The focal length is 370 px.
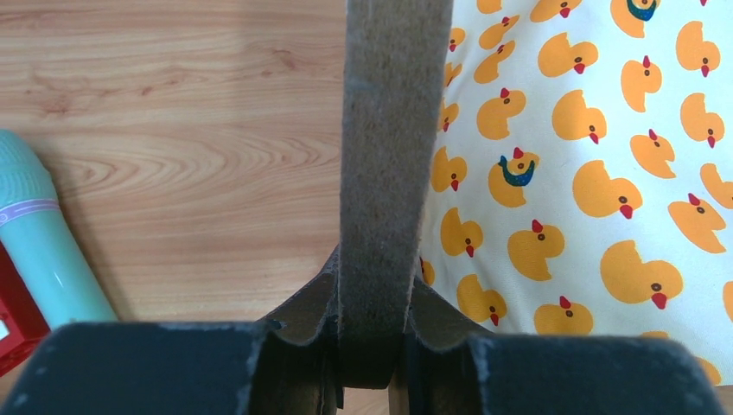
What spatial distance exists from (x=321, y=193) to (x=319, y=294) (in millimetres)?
196

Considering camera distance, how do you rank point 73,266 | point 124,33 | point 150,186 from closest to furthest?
point 73,266, point 150,186, point 124,33

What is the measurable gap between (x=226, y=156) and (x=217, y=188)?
0.086ft

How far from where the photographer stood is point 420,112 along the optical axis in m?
0.060

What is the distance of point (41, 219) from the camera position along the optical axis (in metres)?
0.245

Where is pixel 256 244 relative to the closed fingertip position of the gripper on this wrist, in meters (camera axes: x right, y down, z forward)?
(-0.085, 0.007, 0.128)

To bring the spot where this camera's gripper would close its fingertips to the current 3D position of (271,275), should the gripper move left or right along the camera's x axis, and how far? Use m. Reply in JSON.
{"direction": "left", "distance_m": 0.073}

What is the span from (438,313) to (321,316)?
0.085 ft

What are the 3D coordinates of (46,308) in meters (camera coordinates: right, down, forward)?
(-0.208, 0.062, 0.234)

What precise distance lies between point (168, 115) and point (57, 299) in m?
0.150

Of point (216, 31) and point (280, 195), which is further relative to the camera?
point (216, 31)

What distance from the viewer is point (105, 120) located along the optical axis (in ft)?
0.957

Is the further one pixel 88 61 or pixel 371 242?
pixel 88 61

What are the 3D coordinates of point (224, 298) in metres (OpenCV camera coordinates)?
(-0.108, 0.063, 0.269)

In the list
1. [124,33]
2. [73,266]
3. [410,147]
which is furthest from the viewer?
[124,33]

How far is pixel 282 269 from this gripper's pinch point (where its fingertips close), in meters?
0.143

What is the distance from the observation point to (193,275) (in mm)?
272

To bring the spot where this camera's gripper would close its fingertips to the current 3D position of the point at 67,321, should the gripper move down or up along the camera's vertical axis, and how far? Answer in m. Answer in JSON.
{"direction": "down", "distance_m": 0.052}

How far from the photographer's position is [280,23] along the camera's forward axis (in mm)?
313

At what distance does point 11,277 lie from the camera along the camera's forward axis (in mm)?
246

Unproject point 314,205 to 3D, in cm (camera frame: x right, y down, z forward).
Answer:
(-4.5, -0.4, 28.4)

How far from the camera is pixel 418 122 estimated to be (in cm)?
6.1

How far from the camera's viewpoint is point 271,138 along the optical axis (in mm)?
293

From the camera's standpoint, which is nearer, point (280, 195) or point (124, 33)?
point (280, 195)

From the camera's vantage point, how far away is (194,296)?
10.58 inches

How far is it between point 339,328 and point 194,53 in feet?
1.014

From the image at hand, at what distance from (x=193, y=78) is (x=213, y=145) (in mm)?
61
